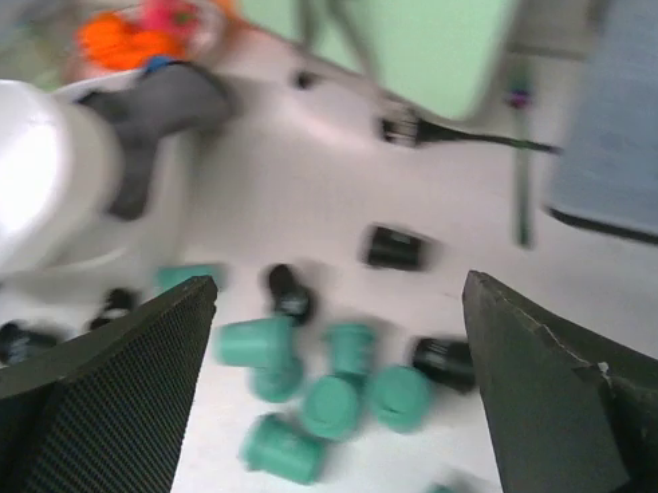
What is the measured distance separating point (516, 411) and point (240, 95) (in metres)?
0.522

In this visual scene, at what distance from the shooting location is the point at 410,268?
0.385 meters

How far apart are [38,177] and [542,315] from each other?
0.701 feet

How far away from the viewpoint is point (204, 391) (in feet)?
1.229

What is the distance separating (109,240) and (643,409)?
0.481 m

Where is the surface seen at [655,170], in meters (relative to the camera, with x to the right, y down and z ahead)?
(0.221, -0.051, 0.347)

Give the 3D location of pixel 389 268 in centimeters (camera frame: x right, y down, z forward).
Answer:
(4.6, 1.7, 40.2)

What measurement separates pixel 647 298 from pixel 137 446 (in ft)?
1.147

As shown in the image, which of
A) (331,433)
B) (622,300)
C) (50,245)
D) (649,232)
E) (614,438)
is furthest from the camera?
(622,300)

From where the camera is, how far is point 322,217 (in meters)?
0.447

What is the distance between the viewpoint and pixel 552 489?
0.091 meters

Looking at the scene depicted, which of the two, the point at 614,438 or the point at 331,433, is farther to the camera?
the point at 331,433

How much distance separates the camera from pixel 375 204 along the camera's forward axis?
443 millimetres

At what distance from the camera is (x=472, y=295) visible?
145 millimetres

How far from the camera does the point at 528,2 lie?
1.725 ft

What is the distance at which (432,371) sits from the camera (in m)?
0.323

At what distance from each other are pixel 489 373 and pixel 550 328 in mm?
33

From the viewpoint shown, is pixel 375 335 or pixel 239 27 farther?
pixel 239 27

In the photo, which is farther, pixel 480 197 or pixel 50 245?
pixel 480 197

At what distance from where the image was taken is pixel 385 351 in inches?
14.34

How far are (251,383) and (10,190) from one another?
0.201m

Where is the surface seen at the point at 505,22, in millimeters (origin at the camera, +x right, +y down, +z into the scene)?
(123, -156, 357)

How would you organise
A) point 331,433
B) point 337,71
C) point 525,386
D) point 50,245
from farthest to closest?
point 337,71 → point 331,433 → point 50,245 → point 525,386
